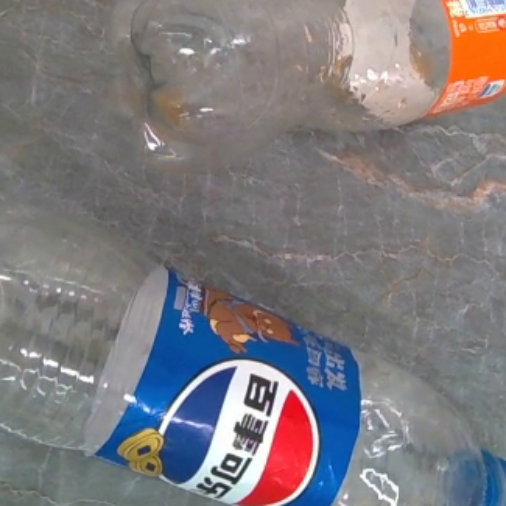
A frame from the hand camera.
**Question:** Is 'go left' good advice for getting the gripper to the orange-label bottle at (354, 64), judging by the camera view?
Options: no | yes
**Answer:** no

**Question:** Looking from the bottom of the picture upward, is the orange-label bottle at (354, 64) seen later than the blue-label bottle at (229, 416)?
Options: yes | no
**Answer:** yes

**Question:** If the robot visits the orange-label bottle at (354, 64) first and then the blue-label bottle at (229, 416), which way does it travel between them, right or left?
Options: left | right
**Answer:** left

